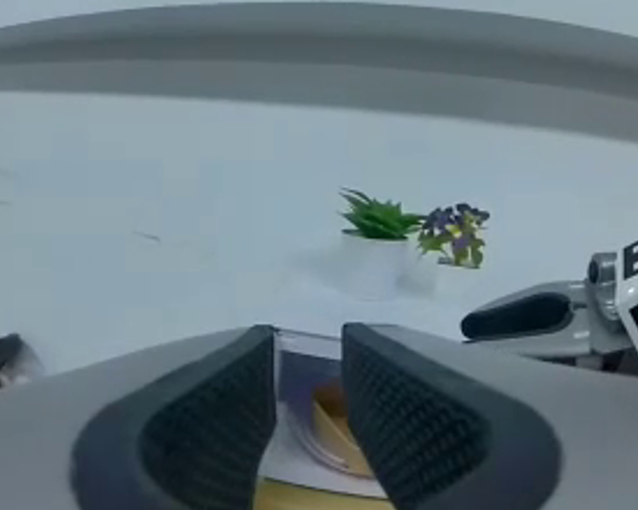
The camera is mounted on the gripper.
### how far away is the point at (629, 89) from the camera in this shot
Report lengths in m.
Approximately 0.582 metres

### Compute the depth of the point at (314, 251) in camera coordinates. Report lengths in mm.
Approximately 754 millimetres

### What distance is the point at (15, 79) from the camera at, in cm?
Approximately 83.0 centimetres

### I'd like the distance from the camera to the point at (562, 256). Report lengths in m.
Approximately 0.678 metres

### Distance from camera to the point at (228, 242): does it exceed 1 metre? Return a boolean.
False

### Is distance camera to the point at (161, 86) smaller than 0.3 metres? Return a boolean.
False

